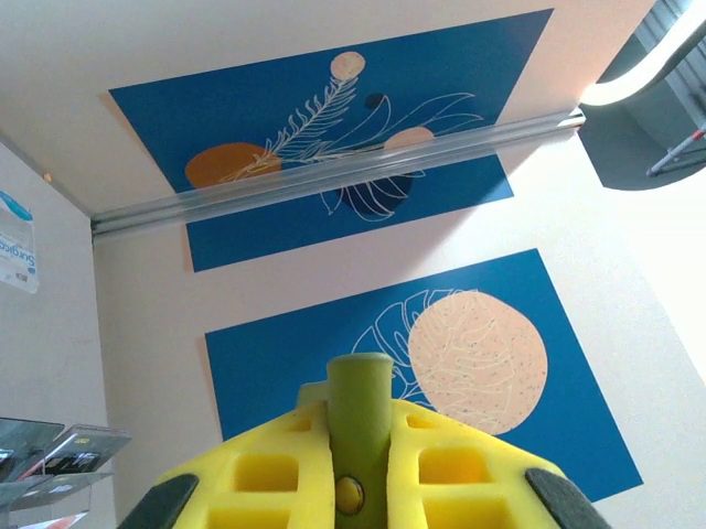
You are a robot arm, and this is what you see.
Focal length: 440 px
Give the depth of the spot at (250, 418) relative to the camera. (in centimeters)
It's about 67.5 centimeters away.

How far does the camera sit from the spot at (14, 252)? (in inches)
18.4 inches.

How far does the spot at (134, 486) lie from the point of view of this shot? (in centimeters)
62.7 centimeters, roughly.

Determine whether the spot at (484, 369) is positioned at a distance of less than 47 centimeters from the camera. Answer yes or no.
No.

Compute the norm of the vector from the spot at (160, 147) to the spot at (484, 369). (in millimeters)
approx 625 millimeters

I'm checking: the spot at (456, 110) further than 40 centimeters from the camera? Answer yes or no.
Yes.

